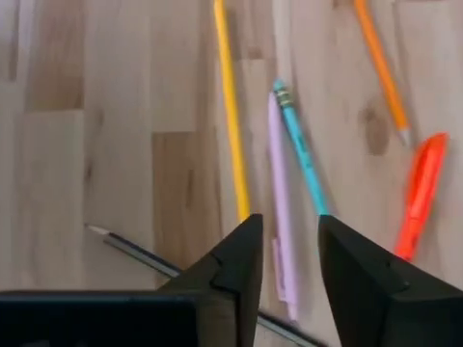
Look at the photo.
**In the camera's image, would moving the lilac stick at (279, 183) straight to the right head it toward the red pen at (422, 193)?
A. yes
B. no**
A. yes

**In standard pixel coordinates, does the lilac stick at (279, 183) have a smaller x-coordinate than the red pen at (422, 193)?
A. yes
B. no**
A. yes

